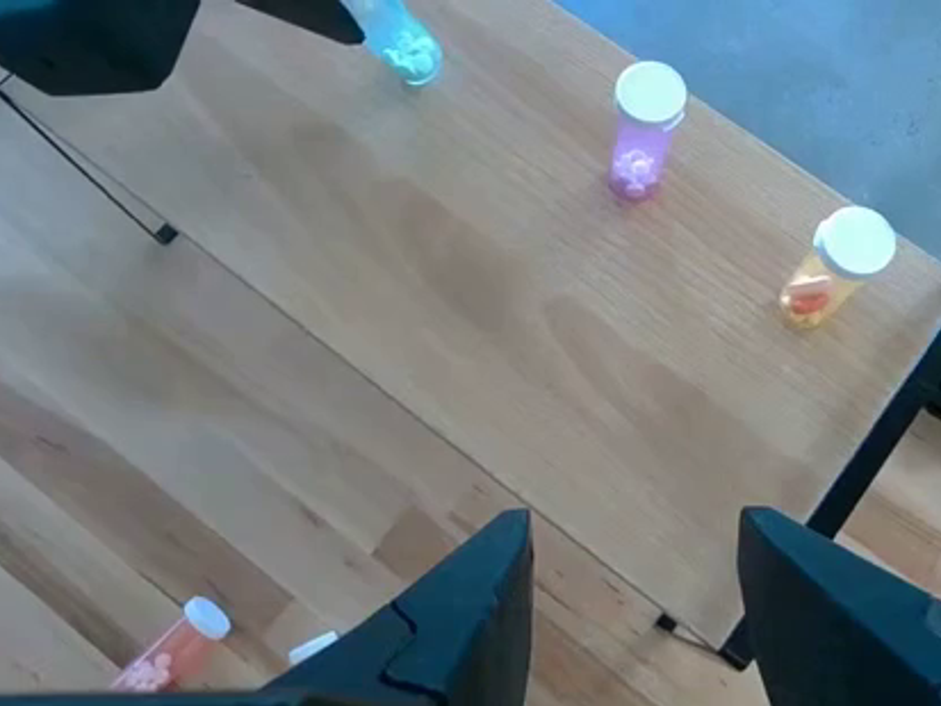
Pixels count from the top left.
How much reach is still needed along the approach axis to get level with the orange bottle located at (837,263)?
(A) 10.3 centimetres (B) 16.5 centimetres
B
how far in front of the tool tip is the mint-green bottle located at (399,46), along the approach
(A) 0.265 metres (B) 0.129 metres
A
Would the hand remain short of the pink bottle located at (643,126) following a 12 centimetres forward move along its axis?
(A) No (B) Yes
B
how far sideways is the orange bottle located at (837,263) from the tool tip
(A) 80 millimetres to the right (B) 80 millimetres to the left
A
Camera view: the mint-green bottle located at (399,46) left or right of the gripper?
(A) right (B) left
B
